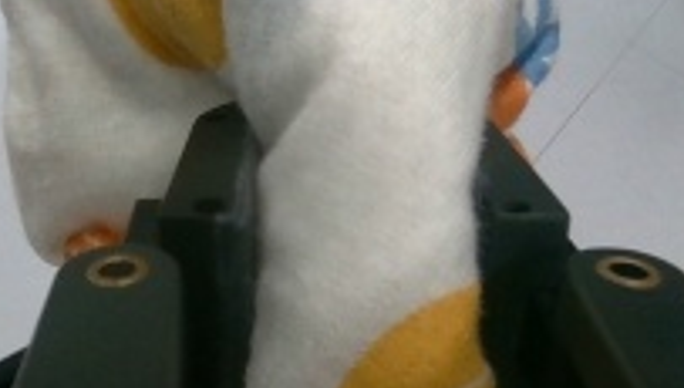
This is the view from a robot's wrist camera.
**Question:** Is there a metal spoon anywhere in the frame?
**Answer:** No, no spoon visible.

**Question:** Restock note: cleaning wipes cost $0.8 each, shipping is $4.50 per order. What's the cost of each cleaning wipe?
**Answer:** $0.8 each

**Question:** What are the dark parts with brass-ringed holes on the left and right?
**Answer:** They're the jaws of the gripper.

**Question:** Camera distance of the white cloth at [311, 48]?
**Answer:** 8.7 centimeters.

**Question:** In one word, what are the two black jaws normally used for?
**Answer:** Gripping

